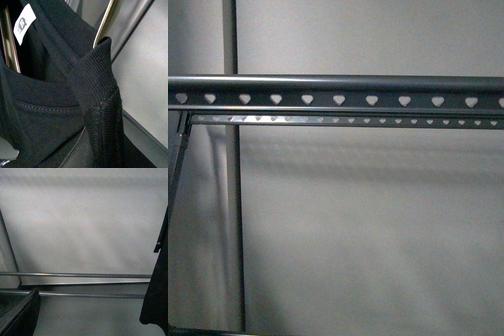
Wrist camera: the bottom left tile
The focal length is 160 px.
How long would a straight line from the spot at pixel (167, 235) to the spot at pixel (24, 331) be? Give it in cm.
62.9 cm.
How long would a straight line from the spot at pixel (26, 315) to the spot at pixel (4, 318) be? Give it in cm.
1.0 cm.
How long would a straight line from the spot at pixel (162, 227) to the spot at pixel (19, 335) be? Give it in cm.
64.8 cm.
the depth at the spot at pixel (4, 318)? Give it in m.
0.072 m.
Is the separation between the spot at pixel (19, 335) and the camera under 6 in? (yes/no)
Yes.
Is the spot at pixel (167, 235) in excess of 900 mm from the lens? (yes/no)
No.
